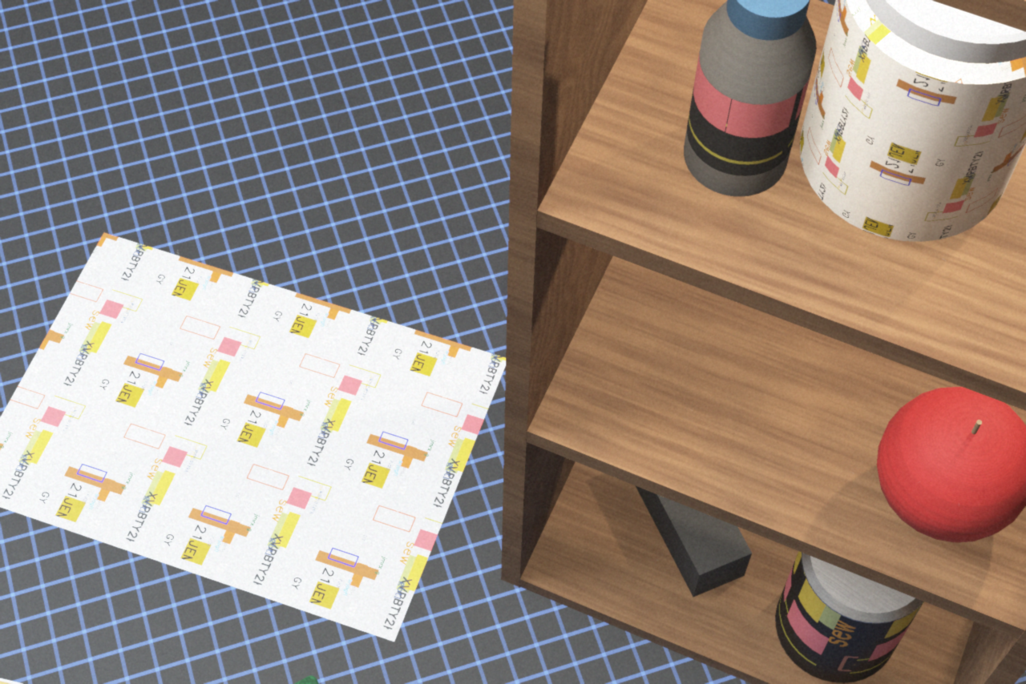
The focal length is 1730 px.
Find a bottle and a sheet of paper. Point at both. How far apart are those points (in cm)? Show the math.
Bottle: pixel (749, 94), depth ~ 66.0 cm
Sheet of paper: pixel (245, 433), depth ~ 112.6 cm
Offset across the image ~ 30.5 cm
Depth offset = 112.6 - 66.0 = 46.6 cm
Total distance = sqrt(offset across the image**2 + depth offset**2) = sqrt(30.5**2 + 46.6**2) = 55.7 cm
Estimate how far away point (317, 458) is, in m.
1.12
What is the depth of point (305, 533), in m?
1.09
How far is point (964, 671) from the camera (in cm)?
100.6
